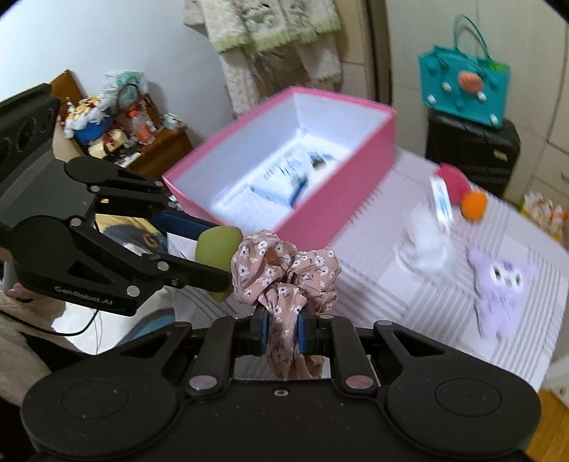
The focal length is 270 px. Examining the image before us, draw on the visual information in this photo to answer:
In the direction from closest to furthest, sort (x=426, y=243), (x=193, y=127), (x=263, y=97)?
(x=426, y=243), (x=263, y=97), (x=193, y=127)

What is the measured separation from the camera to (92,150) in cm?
92.4

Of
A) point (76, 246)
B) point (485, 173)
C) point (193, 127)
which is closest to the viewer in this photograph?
point (76, 246)

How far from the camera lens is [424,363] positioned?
0.063 metres

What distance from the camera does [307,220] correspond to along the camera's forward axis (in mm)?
265

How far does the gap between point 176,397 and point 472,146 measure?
3.087ft

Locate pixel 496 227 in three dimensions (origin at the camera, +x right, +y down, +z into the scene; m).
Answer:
(0.311, -0.028, 0.287)

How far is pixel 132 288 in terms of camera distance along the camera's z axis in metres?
0.121

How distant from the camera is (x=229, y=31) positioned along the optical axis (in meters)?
0.647

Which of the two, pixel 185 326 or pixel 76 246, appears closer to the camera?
pixel 185 326

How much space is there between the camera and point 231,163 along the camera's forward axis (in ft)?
1.316

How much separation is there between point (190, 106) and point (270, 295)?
5.007ft

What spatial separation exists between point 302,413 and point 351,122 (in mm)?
419

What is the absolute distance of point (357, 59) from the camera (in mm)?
957

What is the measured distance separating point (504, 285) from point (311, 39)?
1084 millimetres

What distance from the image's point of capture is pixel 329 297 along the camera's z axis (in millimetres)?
158

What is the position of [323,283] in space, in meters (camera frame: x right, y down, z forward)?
(0.026, 0.022, 0.158)

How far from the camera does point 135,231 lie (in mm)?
865

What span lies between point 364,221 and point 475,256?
157mm

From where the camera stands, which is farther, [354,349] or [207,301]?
[207,301]

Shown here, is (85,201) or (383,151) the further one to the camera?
(383,151)

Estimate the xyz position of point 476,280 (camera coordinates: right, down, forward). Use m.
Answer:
(0.226, 0.038, 0.243)

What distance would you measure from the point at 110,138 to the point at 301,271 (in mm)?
1203
